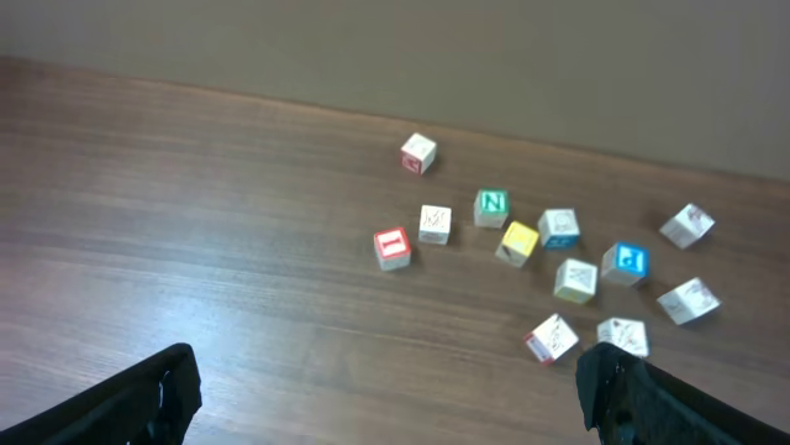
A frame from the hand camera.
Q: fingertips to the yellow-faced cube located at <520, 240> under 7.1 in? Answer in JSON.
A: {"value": false}
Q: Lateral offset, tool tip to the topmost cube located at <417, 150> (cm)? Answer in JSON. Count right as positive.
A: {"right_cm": 2.5}
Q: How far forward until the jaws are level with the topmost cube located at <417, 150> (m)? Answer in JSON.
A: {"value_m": 0.380}
